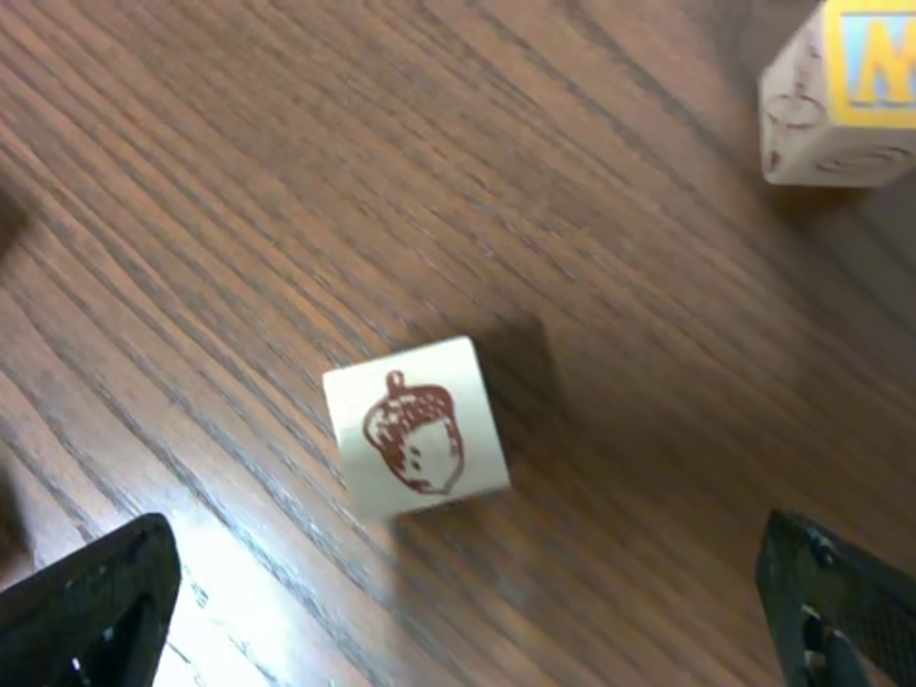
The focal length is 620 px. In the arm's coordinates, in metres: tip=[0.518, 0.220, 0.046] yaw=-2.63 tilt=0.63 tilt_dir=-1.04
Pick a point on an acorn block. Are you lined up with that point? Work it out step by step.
Acorn block: at (420, 428)
Going straight down, the gripper lands at: (459, 533)
Offset right in the picture: about -0.007 m
Offset up in the picture: about 0.022 m
Picture right, in the arm's axes = (cos(yaw), sin(yaw)) = (cos(-2.63), sin(-2.63)) = (-0.872, -0.490)
Picture up, in the arm's axes = (-sin(yaw), cos(yaw)) = (0.490, -0.872)
Move = offset right * picture right + offset up * picture up = -0.007 * (-0.872, -0.490) + 0.022 * (0.490, -0.872) = (0.017, -0.016) m
Goal = tip + move = (0.518, 0.220) + (0.017, -0.016) = (0.535, 0.204) m
Length of the move = sqrt(0.017^2 + (-0.016)^2) = 0.023 m
Lined up (within 0.02 m)? 0.023 >= 0.02, so no
